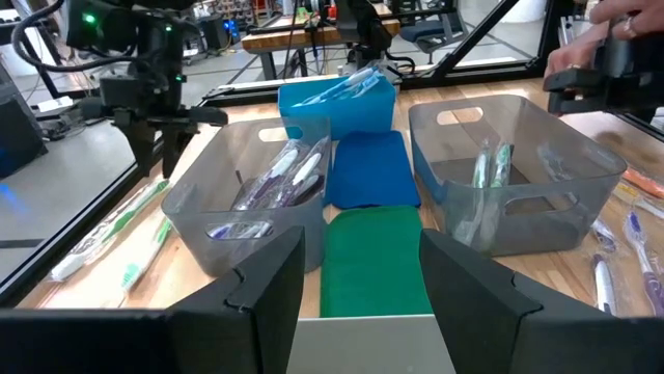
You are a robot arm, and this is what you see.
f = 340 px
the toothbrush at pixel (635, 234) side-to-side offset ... 10.5 in right.
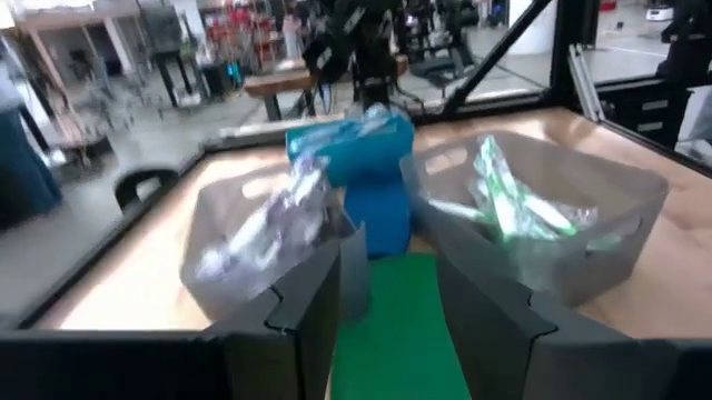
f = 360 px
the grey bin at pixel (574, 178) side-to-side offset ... 7.6 in right.
